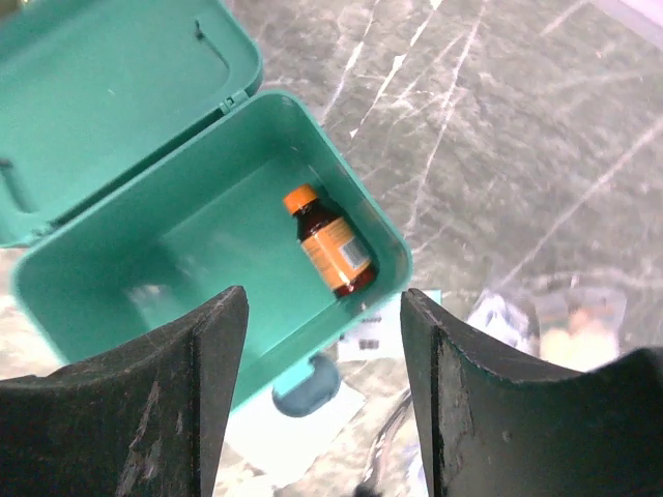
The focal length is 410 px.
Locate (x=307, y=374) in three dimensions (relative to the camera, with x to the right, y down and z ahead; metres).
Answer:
(-0.020, 0.080, 0.252)

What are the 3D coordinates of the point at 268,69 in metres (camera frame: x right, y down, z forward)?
(-0.067, -0.167, 0.385)

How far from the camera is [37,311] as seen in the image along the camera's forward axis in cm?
25.1

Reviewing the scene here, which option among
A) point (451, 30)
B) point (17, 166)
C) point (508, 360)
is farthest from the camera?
point (451, 30)

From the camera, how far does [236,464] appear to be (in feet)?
1.208

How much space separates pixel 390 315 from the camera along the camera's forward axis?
0.380m

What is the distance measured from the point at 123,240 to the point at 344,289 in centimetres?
17.8

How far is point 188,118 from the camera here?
0.270m

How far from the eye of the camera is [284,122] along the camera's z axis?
12.05 inches

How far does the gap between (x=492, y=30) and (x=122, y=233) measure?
0.389 m

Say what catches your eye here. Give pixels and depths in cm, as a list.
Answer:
- kit [135,270]: 36.6 cm

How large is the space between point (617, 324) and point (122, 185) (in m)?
0.431

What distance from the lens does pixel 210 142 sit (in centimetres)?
26.9

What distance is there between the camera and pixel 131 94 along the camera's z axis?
0.967 ft

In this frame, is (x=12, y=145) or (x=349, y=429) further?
(x=349, y=429)

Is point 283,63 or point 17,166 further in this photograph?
point 283,63

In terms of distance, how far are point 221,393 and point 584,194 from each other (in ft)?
1.330

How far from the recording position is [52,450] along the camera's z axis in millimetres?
55
